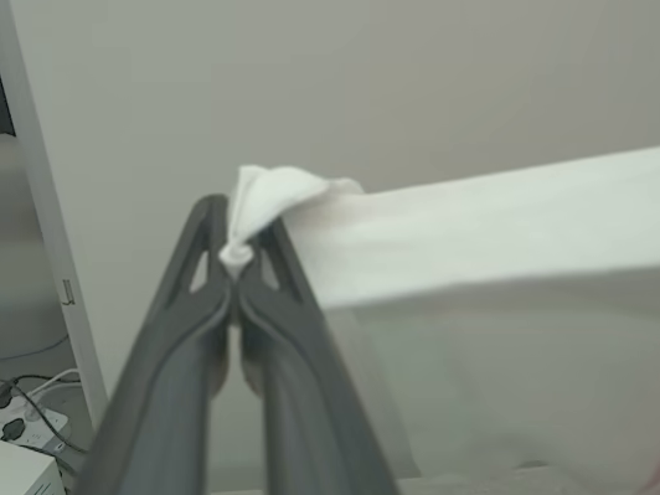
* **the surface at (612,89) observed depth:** 55.1 cm
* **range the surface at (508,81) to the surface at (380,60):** 11.0 cm
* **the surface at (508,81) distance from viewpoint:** 54.1 cm
